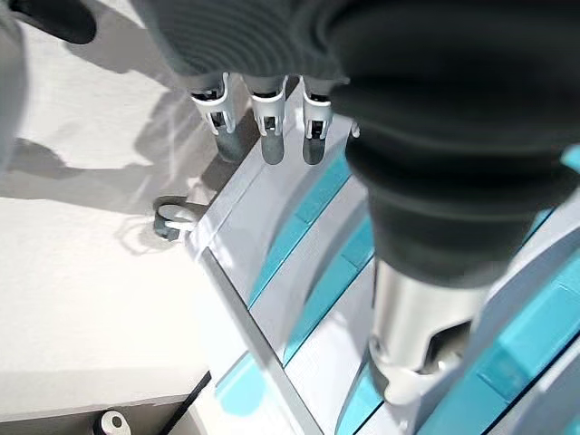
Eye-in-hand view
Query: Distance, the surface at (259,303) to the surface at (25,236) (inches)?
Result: 22 inches
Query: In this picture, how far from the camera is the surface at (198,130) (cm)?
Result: 70 centimetres
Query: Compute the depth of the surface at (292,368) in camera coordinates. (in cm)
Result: 38 centimetres
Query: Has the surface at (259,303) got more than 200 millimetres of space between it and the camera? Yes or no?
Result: yes
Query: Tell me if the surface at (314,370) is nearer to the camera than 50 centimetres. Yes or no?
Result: yes
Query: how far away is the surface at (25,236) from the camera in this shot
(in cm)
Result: 62 centimetres
